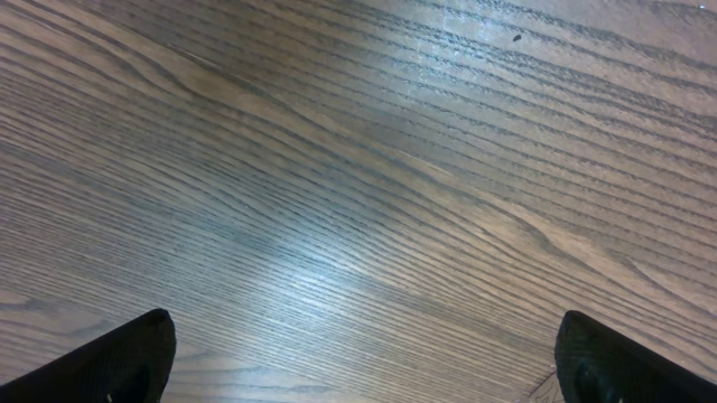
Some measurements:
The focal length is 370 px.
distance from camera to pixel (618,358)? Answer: About 6.9 centimeters.
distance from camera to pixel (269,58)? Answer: About 15.5 centimeters.
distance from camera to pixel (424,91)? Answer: About 16.3 centimeters.
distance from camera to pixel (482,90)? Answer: About 16.3 centimeters.
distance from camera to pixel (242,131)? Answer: About 16.8 centimeters.
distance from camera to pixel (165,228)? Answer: About 18.7 centimeters.
